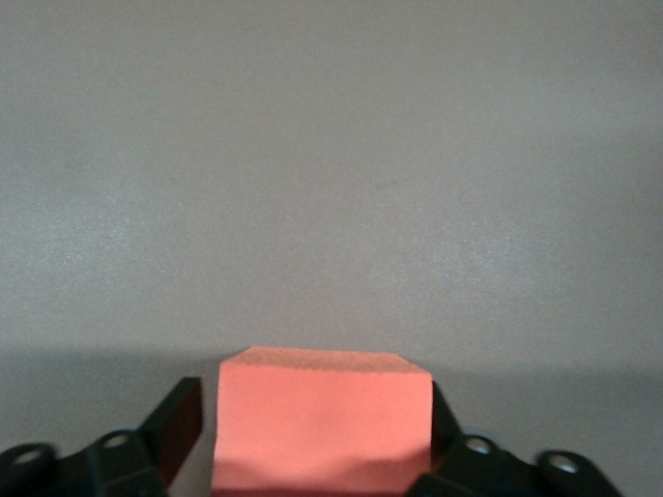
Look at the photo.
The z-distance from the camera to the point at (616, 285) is 17.4 cm.
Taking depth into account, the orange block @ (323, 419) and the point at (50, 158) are 16.2 cm apart.
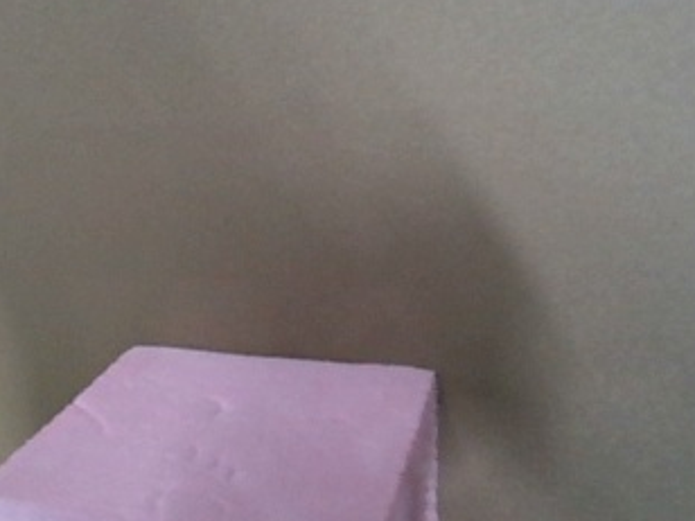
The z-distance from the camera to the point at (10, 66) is 16.4 cm.
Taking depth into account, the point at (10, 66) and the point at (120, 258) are 4.3 cm apart.
